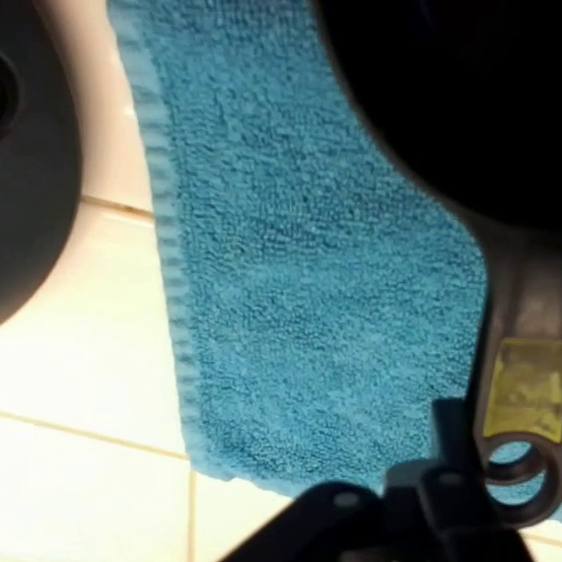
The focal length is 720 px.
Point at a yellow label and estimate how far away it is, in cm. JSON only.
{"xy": [531, 364], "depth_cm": 15.0}
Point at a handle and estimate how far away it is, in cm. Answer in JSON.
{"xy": [544, 265], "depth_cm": 14.4}
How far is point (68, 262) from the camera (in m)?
0.24
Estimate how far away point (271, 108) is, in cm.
19.1
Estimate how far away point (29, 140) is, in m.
0.18
